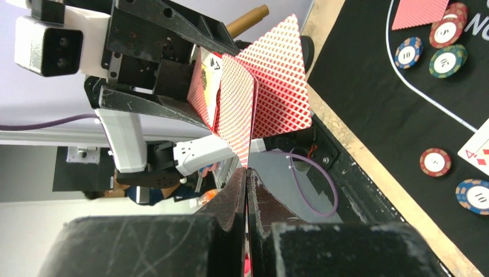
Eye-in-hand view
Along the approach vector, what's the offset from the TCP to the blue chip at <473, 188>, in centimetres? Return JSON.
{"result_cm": 8.6}
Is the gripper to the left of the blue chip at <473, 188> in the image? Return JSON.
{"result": true}
